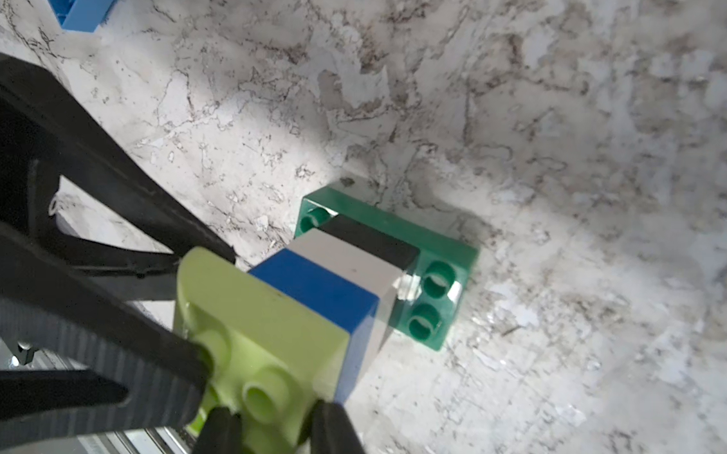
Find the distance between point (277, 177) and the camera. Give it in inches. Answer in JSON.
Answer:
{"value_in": 7.6}
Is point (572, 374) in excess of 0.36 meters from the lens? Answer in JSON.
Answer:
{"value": false}
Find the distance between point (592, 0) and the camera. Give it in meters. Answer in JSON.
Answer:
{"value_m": 0.140}
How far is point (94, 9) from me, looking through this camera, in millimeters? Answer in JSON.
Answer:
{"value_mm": 195}
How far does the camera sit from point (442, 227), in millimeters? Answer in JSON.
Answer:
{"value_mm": 172}
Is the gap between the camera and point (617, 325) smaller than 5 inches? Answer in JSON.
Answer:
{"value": false}
